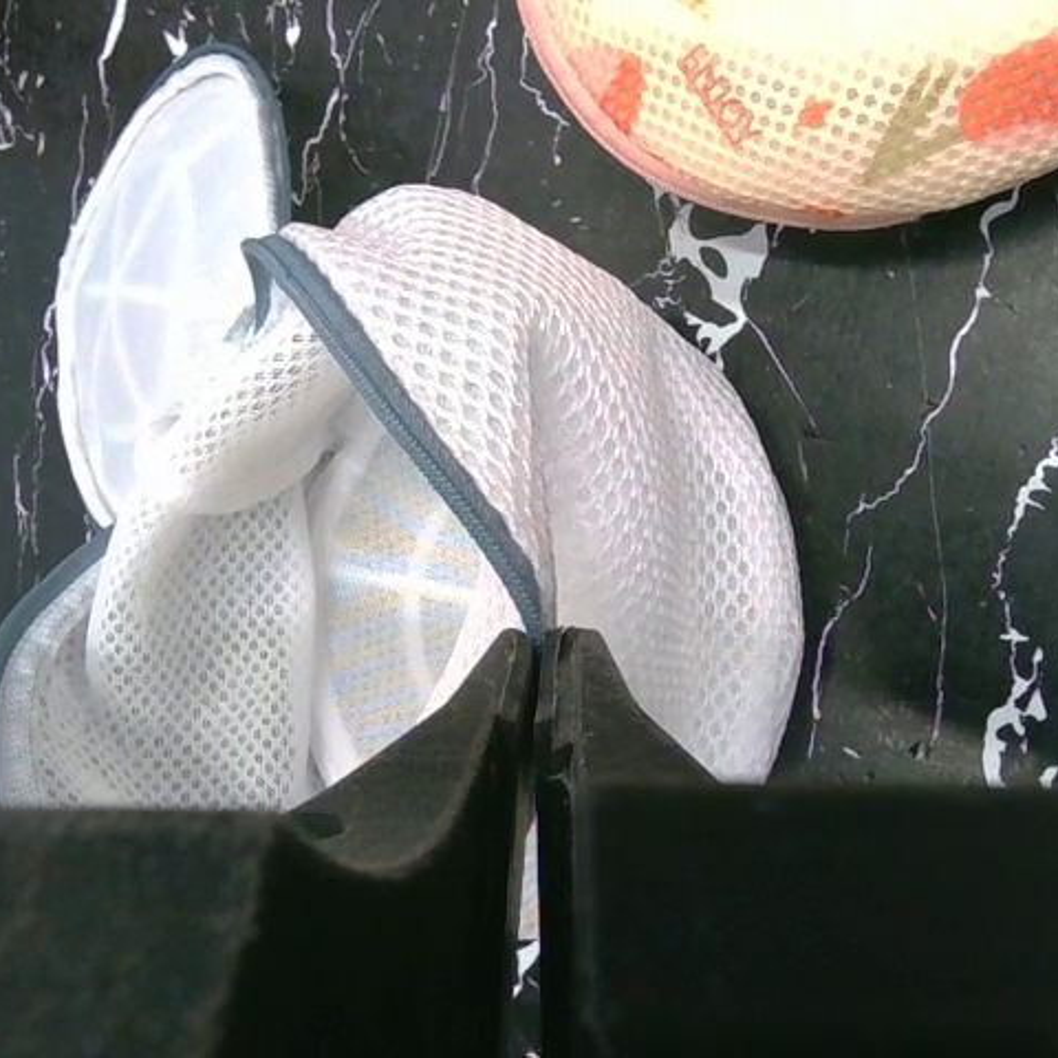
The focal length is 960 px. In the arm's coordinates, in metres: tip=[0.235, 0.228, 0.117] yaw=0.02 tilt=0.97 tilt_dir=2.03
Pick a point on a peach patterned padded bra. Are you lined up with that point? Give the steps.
Peach patterned padded bra: at (823, 111)
Spot straight below the gripper: (661, 621)
Error right in the picture: about 0.030 m
Error up in the picture: about 0.094 m
Picture right, in the arm's axes = (cos(yaw), sin(yaw)) = (cos(0.02), sin(0.02)) = (1.000, 0.020)
Picture up, in the arm's axes = (-sin(yaw), cos(yaw)) = (-0.020, 1.000)
Move = error right * picture right + error up * picture up = 0.030 * (1.000, 0.020) + 0.094 * (-0.020, 1.000) = (0.028, 0.095) m
New position = tip + move = (0.235, 0.228) + (0.028, 0.095) = (0.263, 0.323) m
Length of the move = sqrt(0.028^2 + 0.095^2) = 0.099 m
Lined up (within 0.02 m)? 0.099 >= 0.02, so no
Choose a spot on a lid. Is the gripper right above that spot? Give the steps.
Lid: at (186, 197)
Spot straight below the gripper: (661, 621)
Error right in the picture: about -0.184 m
Error up in the picture: about 0.122 m
Picture right, in the arm's axes = (cos(yaw), sin(yaw)) = (cos(0.02), sin(0.02)) = (1.000, 0.020)
Picture up, in the arm's axes = (-sin(yaw), cos(yaw)) = (-0.020, 1.000)
Move = error right * picture right + error up * picture up = -0.184 * (1.000, 0.020) + 0.122 * (-0.020, 1.000) = (-0.186, 0.118) m
New position = tip + move = (0.235, 0.228) + (-0.186, 0.118) = (0.049, 0.346) m
Length of the move = sqrt((-0.186)^2 + 0.118^2) = 0.220 m
Lined up (within 0.02 m)? 0.220 >= 0.02, so no
